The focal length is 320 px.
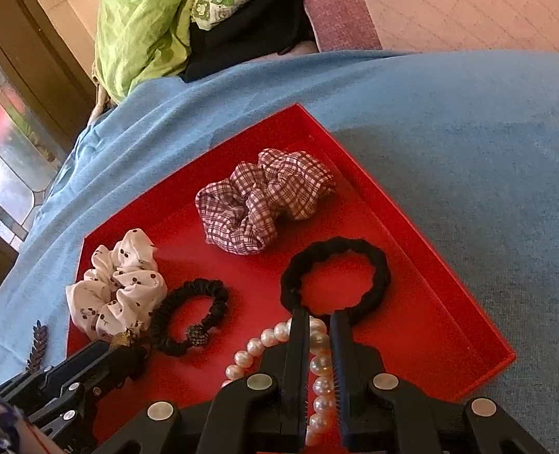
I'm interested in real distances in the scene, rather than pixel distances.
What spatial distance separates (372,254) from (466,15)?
1.123 ft

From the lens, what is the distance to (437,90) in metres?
0.246

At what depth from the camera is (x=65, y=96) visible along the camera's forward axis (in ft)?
2.716

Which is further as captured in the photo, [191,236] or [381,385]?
[191,236]

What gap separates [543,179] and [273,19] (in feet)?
1.482

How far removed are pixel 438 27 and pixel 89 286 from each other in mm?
452

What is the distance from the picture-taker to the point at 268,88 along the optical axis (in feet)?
1.249

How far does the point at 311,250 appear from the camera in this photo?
0.178m

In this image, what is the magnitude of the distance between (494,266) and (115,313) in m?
0.230

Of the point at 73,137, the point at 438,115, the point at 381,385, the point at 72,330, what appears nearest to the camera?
the point at 381,385

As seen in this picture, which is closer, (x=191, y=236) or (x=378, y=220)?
(x=378, y=220)

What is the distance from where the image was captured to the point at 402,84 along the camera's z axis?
27.6cm

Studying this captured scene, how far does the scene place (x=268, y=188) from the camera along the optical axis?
18.9 centimetres

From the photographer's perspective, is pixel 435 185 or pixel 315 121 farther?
pixel 315 121

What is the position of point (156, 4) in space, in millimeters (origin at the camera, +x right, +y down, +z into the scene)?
(-217, -371, 411)

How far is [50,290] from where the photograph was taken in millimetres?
306

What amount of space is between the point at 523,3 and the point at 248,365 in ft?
1.502

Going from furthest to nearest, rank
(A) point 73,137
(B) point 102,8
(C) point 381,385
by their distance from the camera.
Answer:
(A) point 73,137, (B) point 102,8, (C) point 381,385

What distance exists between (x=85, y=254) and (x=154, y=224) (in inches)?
2.90

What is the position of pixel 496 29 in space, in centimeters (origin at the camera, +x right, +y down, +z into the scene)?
(25.4, -24.6, 26.5)

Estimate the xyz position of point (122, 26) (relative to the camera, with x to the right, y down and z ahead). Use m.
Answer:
(-0.303, -0.370, 0.457)

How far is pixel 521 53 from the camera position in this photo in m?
0.241

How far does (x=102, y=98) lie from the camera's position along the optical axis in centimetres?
63.2
